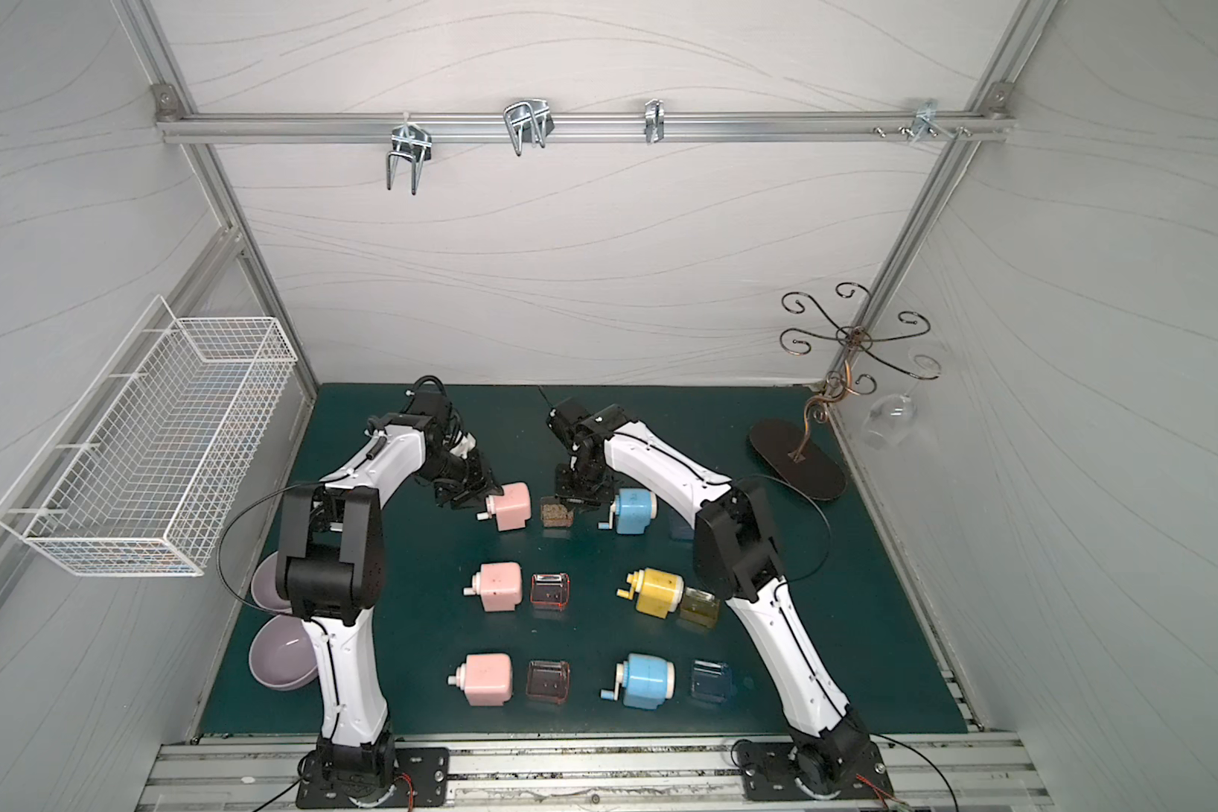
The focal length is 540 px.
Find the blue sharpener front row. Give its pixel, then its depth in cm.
(644, 681), 75.9 cm
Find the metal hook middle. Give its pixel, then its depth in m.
(526, 121), 0.784 m
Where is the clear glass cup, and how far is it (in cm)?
(887, 419), 89.5 cm
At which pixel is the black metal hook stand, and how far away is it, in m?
(808, 466), 1.077 m
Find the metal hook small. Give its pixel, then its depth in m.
(654, 128), 0.796 m
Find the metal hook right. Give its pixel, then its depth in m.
(925, 121), 0.780 m
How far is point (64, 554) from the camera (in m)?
0.568
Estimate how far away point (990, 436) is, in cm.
82.8
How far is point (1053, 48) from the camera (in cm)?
73.6
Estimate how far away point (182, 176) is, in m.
0.852
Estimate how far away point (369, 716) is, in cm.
63.5
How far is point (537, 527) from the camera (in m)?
1.016
